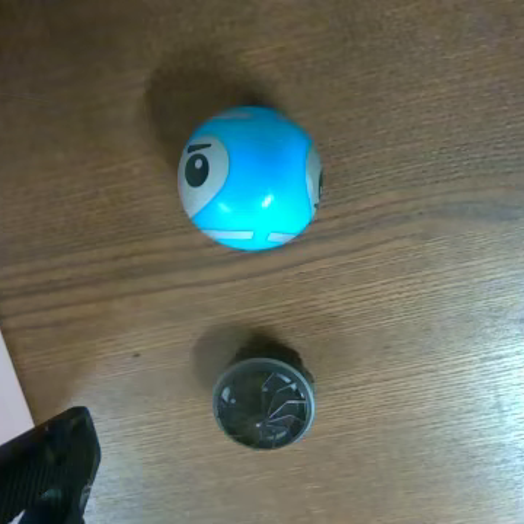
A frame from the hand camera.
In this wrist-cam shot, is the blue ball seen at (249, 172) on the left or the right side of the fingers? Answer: Left
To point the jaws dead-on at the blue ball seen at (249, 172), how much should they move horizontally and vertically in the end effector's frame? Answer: Left by 0.029 meters, up by 0.028 meters
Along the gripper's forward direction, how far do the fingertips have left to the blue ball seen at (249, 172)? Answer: Approximately 0.102 meters
